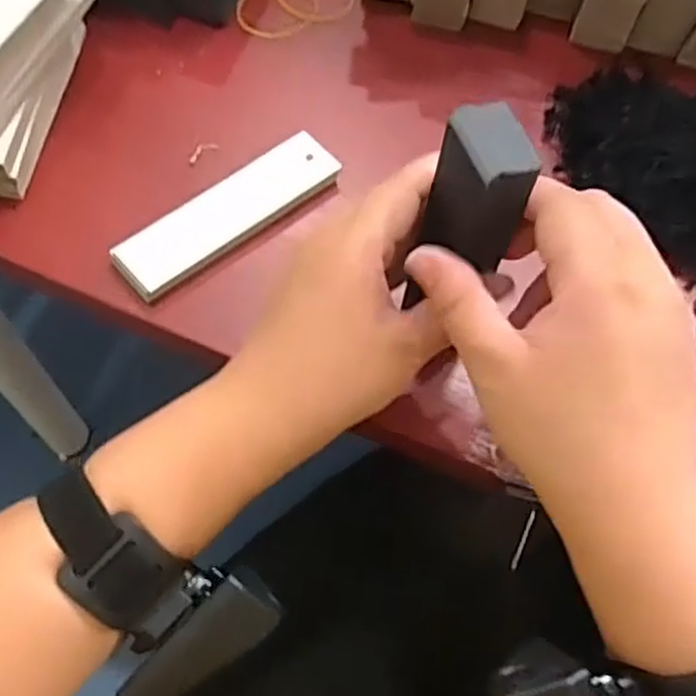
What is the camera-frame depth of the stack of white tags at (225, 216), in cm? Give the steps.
Edge pixels: (124, 281), (326, 151)
True span across the line of sight: about 12.3 cm
Apparent span = sqrt((326 - 124)^2 + (281 - 151)^2) = 240 px
Focal length: about 740 px
Depth = focal length * true span / apparent span = 740 * 12.3 / 240 = 37.9 cm
